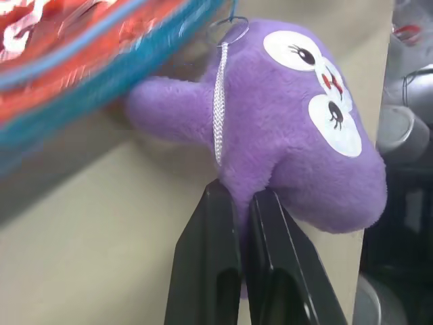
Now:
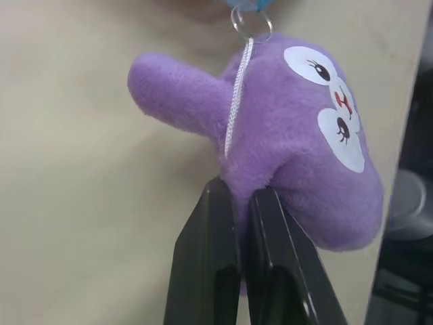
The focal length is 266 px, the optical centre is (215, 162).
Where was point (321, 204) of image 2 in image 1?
moved
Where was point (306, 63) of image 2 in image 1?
moved
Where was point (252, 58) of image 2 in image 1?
moved
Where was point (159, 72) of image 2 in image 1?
moved
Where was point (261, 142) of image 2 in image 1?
moved
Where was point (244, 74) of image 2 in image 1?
moved
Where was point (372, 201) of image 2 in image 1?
moved
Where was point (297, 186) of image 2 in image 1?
moved
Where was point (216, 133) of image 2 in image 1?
moved
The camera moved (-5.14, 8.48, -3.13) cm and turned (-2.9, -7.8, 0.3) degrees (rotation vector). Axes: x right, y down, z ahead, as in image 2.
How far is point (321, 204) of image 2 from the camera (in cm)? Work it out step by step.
In image 1: it moved, so can't triangulate
Depth ≈ 8.9 cm
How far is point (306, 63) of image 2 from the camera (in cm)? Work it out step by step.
In image 1: it moved, so can't triangulate
Depth ≈ 10.1 cm
